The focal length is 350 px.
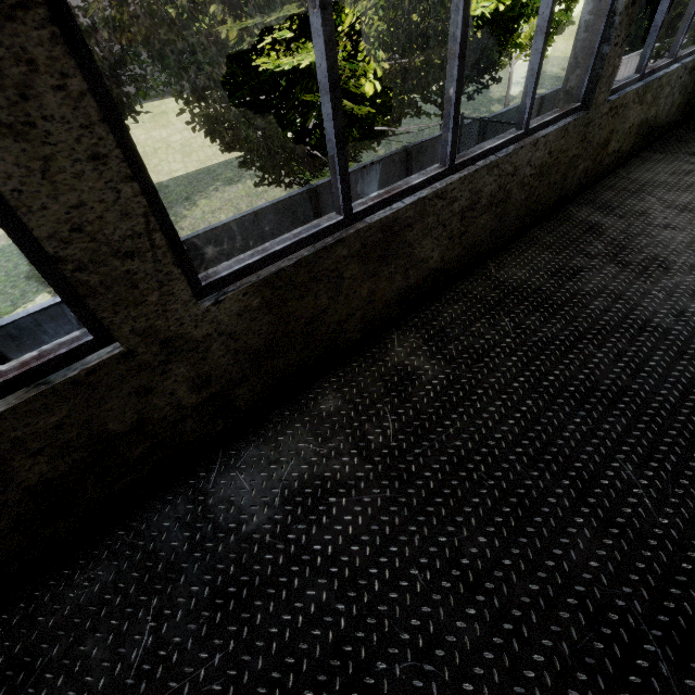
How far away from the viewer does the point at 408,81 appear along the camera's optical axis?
7918 mm

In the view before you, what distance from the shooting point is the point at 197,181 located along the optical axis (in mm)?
20094

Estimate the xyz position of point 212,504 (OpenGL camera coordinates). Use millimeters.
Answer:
(-724, -840, -1860)

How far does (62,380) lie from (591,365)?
2818mm

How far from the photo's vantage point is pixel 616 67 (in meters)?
3.04

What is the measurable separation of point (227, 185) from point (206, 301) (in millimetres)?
20455

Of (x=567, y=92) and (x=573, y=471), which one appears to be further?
(x=567, y=92)

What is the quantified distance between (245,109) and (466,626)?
347 inches

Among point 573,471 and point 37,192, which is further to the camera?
point 573,471

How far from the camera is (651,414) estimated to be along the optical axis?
1.96 m

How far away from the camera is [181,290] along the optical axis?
1.47 m

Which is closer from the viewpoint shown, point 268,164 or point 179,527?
point 179,527

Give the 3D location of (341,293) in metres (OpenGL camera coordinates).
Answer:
(-0.04, 0.33, -2.12)

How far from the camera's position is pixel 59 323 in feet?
16.8

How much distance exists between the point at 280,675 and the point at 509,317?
248 centimetres

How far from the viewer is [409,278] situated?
8.28 ft

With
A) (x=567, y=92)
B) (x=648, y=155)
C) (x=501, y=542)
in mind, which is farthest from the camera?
(x=648, y=155)

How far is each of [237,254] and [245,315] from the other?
5464mm

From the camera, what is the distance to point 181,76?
9.23 metres

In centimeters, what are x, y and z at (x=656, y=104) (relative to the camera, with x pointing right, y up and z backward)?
(368, 289, -414)

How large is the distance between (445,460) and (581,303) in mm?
1764

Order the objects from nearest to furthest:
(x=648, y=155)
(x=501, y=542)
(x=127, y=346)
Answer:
(x=127, y=346) < (x=501, y=542) < (x=648, y=155)

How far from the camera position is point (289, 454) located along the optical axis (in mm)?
2021
